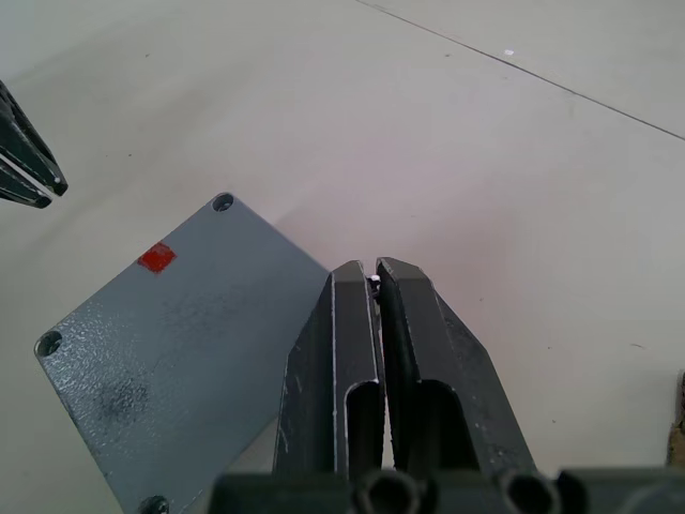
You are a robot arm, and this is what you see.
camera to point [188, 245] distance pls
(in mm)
Estimated at 134 millimetres.
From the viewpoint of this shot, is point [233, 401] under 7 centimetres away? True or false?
false
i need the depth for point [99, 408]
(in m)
It's 0.11 metres away.
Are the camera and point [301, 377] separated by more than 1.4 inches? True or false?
true
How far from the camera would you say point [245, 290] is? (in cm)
About 12 centimetres from the camera.
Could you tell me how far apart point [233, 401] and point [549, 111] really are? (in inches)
Close to 8 inches.
